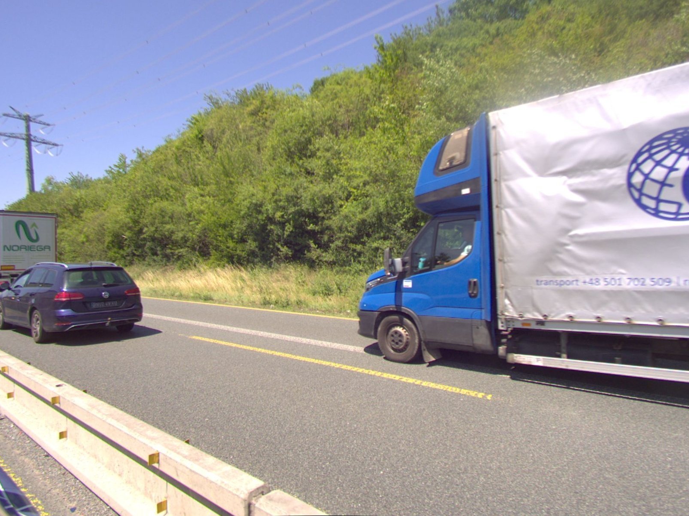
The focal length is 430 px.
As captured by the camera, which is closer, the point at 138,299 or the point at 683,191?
the point at 683,191

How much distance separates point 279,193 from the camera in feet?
55.1

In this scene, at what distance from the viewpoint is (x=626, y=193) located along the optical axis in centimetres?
438

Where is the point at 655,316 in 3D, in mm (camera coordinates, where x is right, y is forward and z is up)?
(2871, 4086, -528)

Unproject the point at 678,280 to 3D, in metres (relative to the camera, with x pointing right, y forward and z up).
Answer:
(3.00, 3.98, -0.19)

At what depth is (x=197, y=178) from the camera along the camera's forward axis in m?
24.2

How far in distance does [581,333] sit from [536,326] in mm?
447

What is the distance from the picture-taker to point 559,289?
4791 millimetres

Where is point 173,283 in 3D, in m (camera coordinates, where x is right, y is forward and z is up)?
(-2.76, 6.81, -0.39)

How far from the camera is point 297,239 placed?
1702cm

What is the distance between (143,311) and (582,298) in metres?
5.89

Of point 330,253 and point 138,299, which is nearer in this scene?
point 138,299

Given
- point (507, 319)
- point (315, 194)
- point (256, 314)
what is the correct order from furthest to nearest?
point (315, 194) → point (256, 314) → point (507, 319)

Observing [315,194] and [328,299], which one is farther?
[315,194]

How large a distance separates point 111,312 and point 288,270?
11.2m

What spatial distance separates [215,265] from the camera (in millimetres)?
20495

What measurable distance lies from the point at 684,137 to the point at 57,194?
179 ft

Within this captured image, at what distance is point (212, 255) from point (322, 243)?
7959 mm

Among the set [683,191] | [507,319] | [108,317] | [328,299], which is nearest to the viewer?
[683,191]

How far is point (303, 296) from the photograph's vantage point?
522 inches

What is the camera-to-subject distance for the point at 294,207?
1695cm

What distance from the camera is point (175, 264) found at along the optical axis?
23.6 metres

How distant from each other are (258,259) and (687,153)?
16.6m
